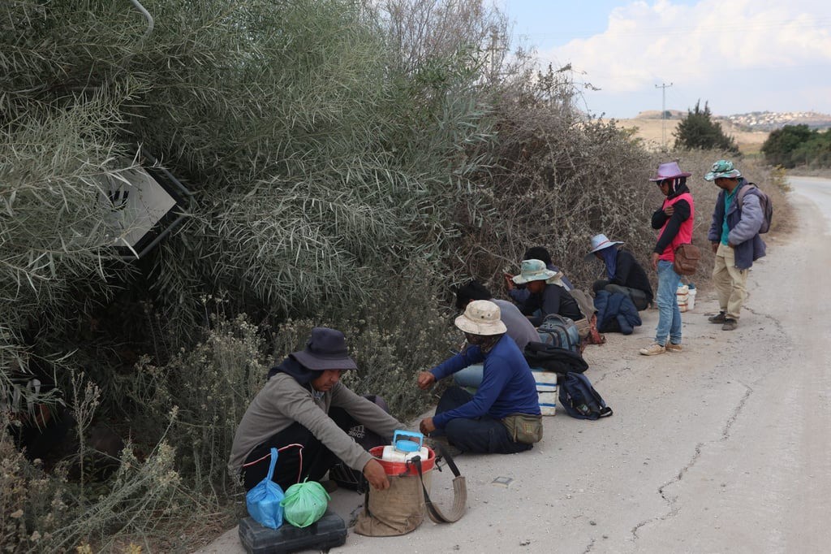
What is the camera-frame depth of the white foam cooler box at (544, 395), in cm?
608.2
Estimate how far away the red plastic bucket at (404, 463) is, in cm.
421.1
